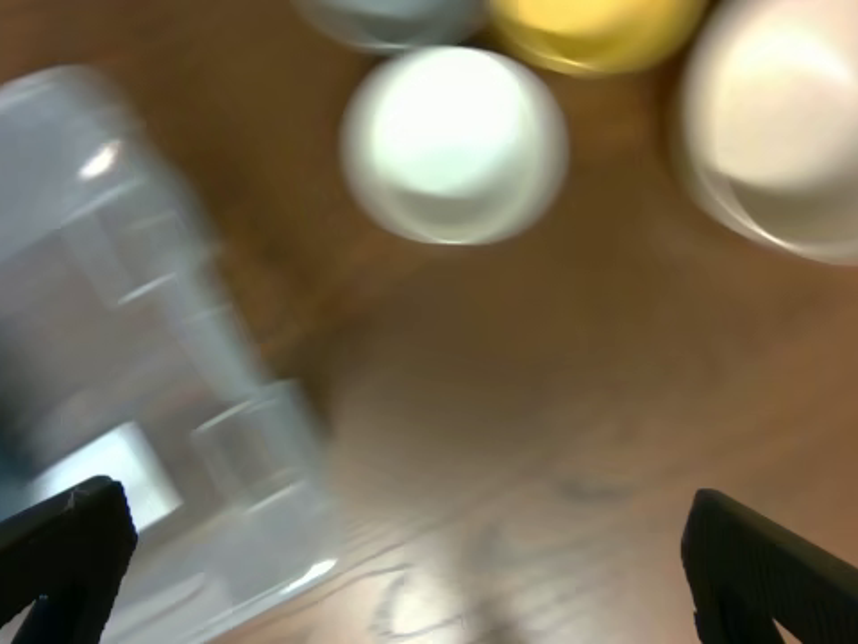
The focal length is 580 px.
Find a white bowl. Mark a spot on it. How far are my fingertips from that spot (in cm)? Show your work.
Where the fingertips would meet: at (397, 533), depth ≈ 9.5 cm
White bowl: at (453, 145), depth ≈ 39.2 cm
Forward = object depth − fingertip depth = 39.2 − 9.5 = 29.7 cm
Right of the fingertips ≈ 3.7 cm
Down from the fingertips ≈ -15.2 cm
Total distance = √(forward² + right² + down²) = √(29.7² + 3.7² + (-15.2)²) = 33.6 cm
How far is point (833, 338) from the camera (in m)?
0.398
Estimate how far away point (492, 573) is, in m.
0.412
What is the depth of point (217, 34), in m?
0.392
